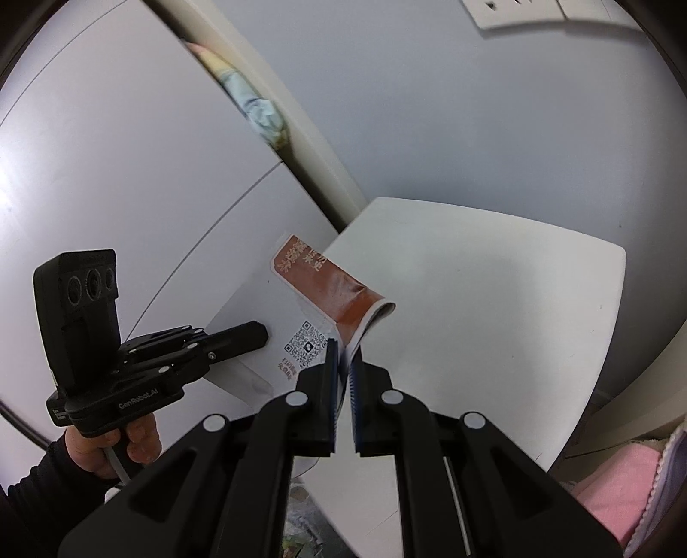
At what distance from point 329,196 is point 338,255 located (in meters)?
0.18

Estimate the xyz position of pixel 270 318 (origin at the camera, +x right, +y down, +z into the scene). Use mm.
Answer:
(-48, 21, 177)

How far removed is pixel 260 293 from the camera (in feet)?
0.59

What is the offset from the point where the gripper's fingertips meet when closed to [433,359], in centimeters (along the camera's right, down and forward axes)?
(7.9, 2.4, 7.8)

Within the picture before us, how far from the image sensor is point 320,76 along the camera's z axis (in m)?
0.28

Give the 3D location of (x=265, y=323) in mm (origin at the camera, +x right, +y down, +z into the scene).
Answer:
(-51, 24, 177)

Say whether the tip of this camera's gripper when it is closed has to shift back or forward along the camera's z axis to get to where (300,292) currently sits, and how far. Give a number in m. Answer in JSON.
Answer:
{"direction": "forward", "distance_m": 0.045}

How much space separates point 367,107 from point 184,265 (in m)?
0.39

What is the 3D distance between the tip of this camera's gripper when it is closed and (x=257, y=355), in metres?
0.07

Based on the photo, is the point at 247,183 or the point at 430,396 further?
the point at 247,183

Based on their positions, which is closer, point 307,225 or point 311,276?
point 311,276

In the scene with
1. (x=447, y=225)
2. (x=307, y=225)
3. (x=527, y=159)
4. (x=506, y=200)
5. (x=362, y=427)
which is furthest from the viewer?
(x=307, y=225)

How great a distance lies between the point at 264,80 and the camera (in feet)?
1.06

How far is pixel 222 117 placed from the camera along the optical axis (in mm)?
347

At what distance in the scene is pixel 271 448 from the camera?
0.06 meters

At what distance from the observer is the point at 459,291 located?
235 millimetres

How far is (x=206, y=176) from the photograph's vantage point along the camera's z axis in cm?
37.6

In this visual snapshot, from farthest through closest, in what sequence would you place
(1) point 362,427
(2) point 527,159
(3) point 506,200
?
1. (3) point 506,200
2. (2) point 527,159
3. (1) point 362,427

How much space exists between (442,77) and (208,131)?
366 millimetres

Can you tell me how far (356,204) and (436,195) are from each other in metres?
0.19

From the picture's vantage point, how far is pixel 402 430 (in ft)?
0.21

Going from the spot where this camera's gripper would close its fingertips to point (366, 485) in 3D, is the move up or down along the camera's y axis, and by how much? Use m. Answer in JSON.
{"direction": "down", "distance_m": 0.117}

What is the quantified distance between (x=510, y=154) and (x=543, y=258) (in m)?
0.11

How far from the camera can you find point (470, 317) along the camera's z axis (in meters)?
0.21

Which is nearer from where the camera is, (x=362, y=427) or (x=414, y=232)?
(x=362, y=427)

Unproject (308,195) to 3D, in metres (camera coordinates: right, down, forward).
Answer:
(-0.066, -0.200, 0.536)

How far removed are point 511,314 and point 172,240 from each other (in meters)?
0.49
